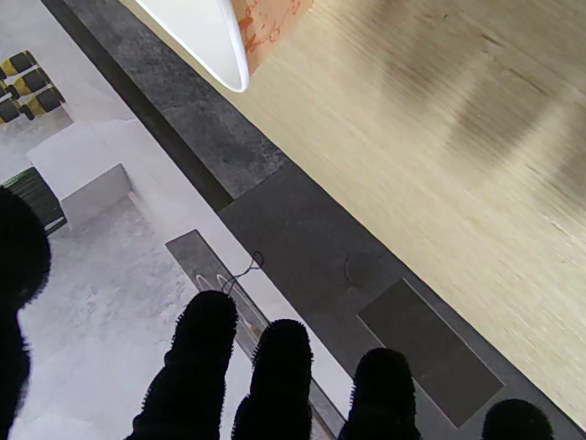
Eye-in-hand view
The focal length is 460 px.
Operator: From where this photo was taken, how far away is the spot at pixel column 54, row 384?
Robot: About 15.2 inches.
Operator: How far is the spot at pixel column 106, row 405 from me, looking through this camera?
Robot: About 15.1 inches.
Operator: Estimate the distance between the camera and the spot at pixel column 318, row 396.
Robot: About 15.7 inches.
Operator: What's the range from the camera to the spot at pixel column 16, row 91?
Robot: About 20.5 inches.
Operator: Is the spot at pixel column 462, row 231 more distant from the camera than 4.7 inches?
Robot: Yes.
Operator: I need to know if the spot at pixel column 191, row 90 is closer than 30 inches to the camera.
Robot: Yes.
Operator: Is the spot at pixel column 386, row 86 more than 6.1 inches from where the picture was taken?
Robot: Yes.
